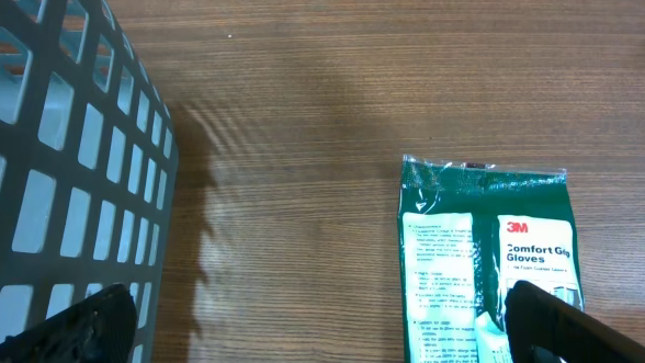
### Not the pixel distance, the real one: how far is pixel (255, 56) from pixel (630, 18)?
36.0 cm

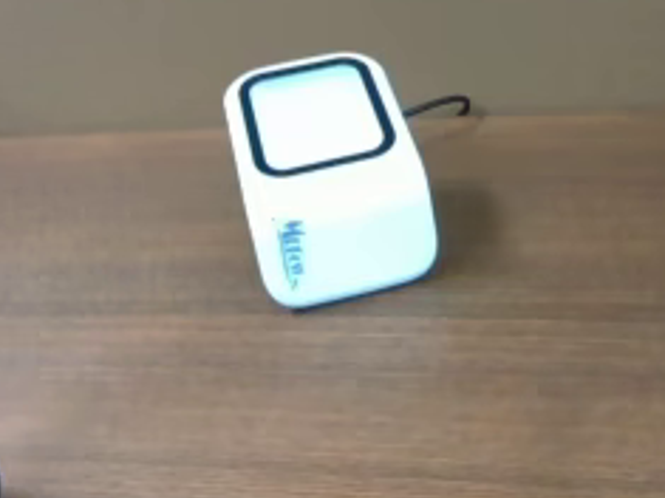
### Not the pixel distance, the real one: how far is pixel (60, 131) from pixel (660, 207)?
46.4 cm

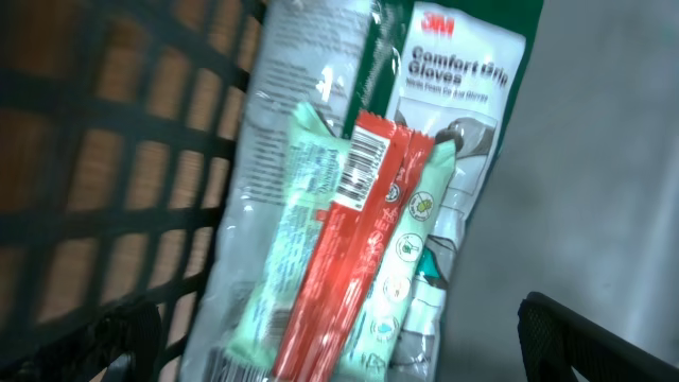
### Not the pixel distance, the real one: how far is pixel (662, 68) from pixel (437, 15)?
11.8 cm

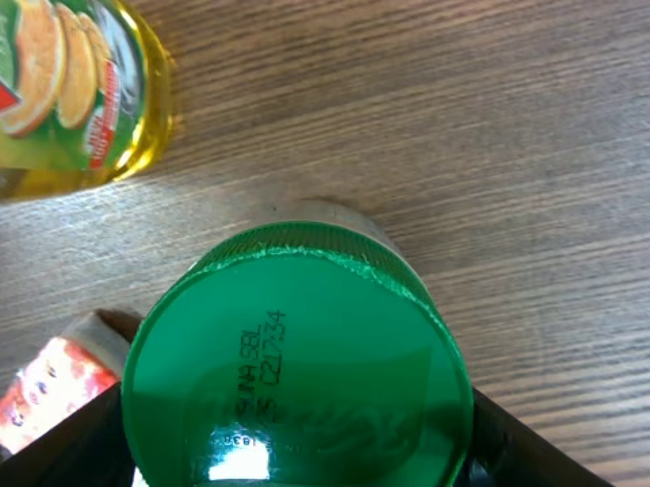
### Not the pixel distance, the real one: how far is pixel (616, 248) from pixel (444, 84)?
8.2 cm

